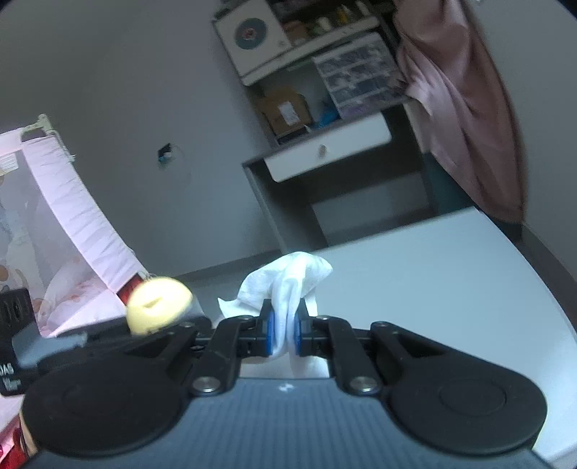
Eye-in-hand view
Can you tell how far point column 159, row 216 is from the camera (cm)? It's roughly 224.8 centimetres from the lens.
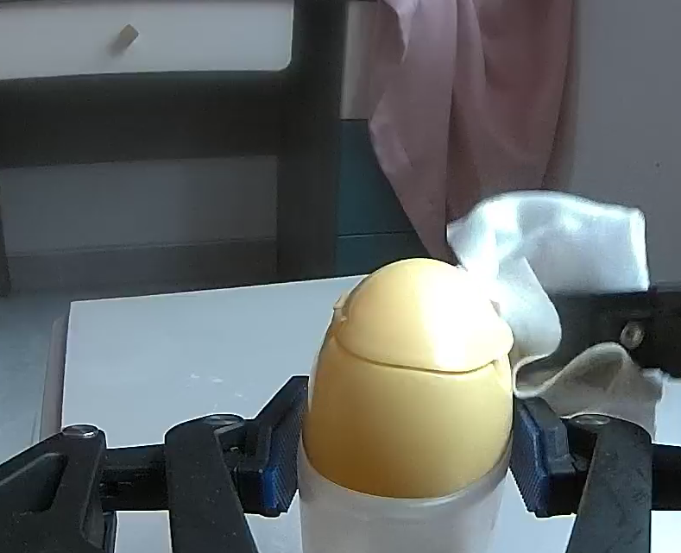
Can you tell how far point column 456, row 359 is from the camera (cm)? It's roughly 10.5 centimetres from the lens.
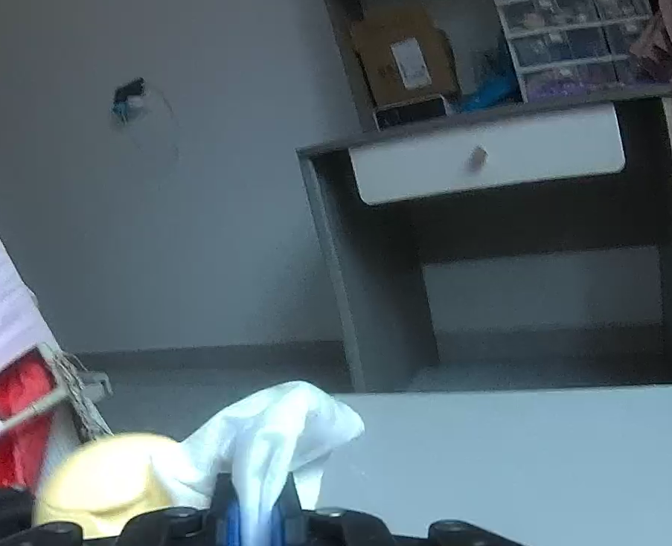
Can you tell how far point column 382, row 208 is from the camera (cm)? It's roughly 157.5 centimetres from the lens.
